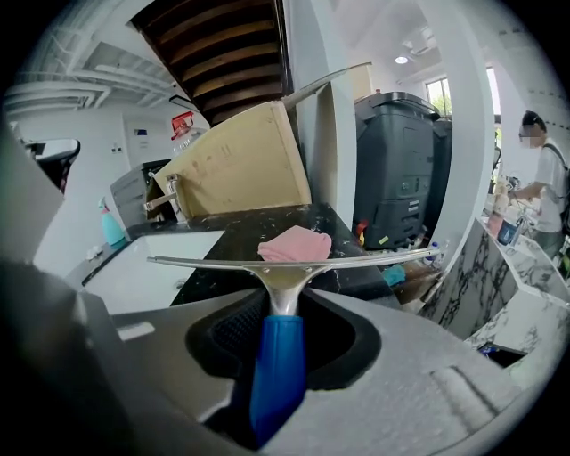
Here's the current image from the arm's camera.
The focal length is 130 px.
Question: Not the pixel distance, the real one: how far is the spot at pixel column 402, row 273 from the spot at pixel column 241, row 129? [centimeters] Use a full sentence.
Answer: A string stretched from the spot at pixel column 402, row 273 to the spot at pixel column 241, row 129 would measure 102.9 cm.

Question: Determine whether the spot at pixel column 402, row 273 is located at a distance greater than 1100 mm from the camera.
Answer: no

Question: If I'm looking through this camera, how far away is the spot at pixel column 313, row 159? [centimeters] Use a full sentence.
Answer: Seen from the camera, the spot at pixel column 313, row 159 lies at a depth of 103.3 cm.

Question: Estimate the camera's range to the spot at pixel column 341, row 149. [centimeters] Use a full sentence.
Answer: Along the camera's viewing axis, the spot at pixel column 341, row 149 is 50.3 cm out.

